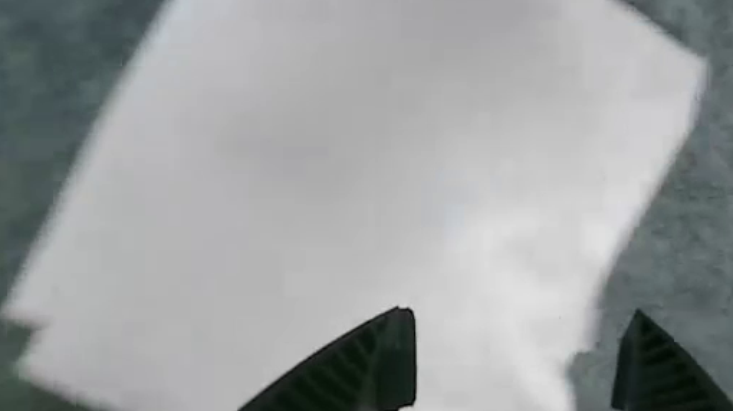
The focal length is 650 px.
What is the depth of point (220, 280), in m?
0.192
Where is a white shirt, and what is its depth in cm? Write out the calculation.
Pixel: (360, 161)
Edges: (117, 86), (611, 268)
Size in the image = √((611 - 117)² + (268 - 86)²) = 526 px
Actual size ≈ 16.5 cm
Distance = focal length × actual size / size in the image = 650 × 16.5 / 526 = 20.4 cm
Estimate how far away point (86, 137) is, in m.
0.181
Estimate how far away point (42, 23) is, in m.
0.176
